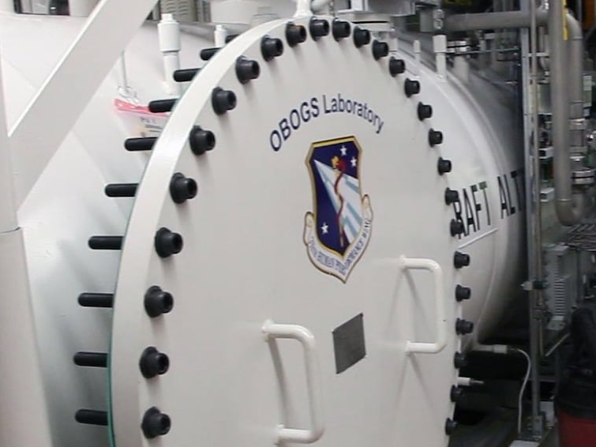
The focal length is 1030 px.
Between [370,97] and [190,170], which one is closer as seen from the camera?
[190,170]

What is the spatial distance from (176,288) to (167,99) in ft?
1.22

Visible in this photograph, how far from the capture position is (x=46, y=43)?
71.1 inches

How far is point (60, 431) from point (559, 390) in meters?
2.44

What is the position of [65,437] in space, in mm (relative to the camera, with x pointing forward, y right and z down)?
(1502, -332, 309)

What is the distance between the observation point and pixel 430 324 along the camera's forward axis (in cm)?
222

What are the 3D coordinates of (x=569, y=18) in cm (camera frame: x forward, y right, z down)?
(345, 92, -69)

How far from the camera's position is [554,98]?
343cm

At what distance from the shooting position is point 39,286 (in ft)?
4.86

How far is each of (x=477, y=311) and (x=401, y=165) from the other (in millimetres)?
1195

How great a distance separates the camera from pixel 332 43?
1.88 m

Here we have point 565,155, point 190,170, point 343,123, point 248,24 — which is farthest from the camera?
point 565,155

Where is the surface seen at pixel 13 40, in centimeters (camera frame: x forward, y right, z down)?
(175, -46, -30)

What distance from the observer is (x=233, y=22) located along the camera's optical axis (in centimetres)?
237

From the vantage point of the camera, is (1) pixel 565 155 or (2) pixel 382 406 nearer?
(2) pixel 382 406

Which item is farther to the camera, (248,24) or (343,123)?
(248,24)

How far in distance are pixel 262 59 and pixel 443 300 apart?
0.72 meters

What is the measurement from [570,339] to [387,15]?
1426 millimetres

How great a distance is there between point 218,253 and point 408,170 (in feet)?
2.40

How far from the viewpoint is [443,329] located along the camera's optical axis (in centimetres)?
211

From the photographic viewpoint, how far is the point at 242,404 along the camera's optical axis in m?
1.59

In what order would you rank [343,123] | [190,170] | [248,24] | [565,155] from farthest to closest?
[565,155], [248,24], [343,123], [190,170]

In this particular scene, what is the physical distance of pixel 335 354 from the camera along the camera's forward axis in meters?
1.85
